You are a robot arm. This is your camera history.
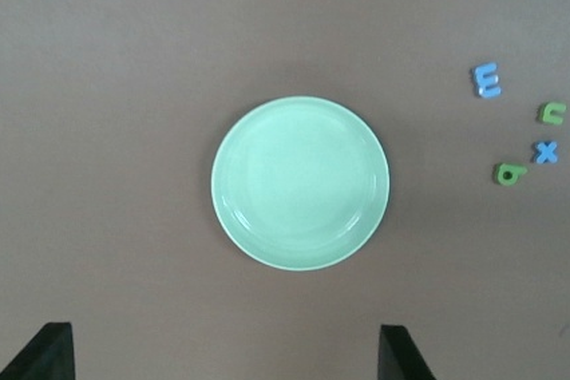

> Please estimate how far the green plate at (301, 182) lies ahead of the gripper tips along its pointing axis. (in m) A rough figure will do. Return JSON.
{"estimate_m": 0.44}
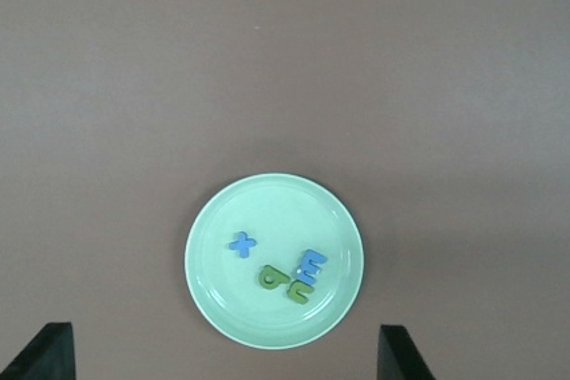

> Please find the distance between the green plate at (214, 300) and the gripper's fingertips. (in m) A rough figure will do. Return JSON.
{"estimate_m": 0.45}
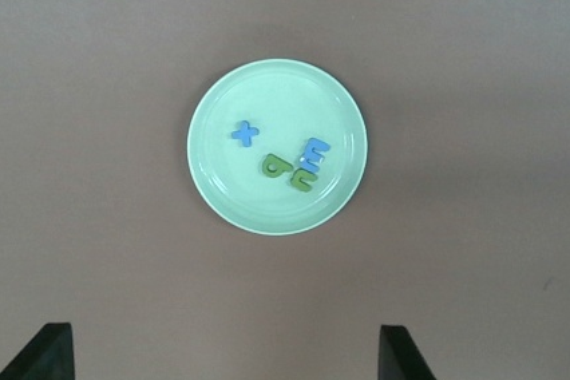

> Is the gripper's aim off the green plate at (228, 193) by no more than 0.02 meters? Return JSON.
{"estimate": false}
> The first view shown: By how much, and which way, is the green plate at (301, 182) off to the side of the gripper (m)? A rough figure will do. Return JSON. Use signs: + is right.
{"right_m": 0.06}
